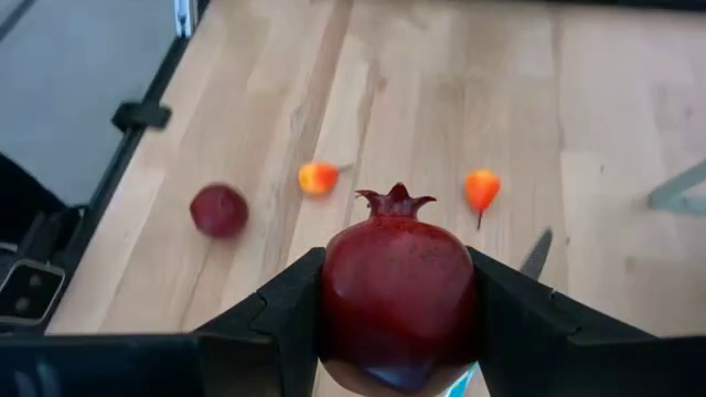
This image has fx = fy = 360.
| closest to lens, pixel (676, 227) or the pomegranate at pixel (398, 292) | the pomegranate at pixel (398, 292) |
| depth order pixel (631, 206) vs pixel (147, 109) - farther | pixel (147, 109) |
| pixel (348, 251) range from camera | 9.1cm |
